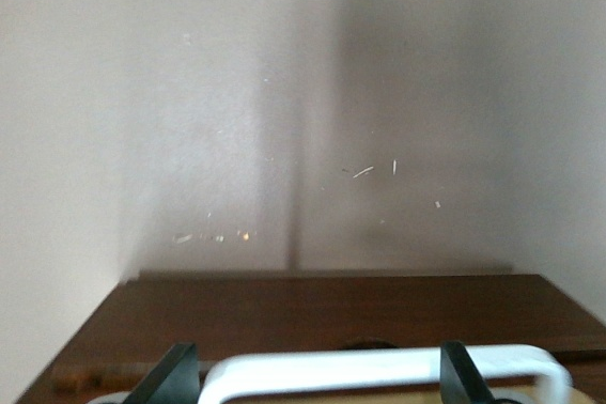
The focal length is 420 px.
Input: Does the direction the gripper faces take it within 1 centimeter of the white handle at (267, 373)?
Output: No.
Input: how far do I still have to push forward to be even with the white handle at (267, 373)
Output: 0.008 meters.
